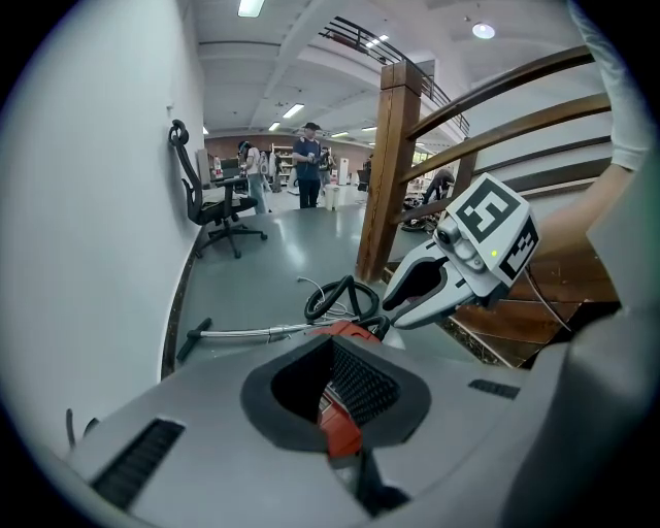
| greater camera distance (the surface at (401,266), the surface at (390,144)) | the surface at (390,144) |
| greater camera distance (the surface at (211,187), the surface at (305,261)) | the surface at (211,187) |
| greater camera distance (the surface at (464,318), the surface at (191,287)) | the surface at (191,287) |
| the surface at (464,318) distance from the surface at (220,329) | 1301 mm |
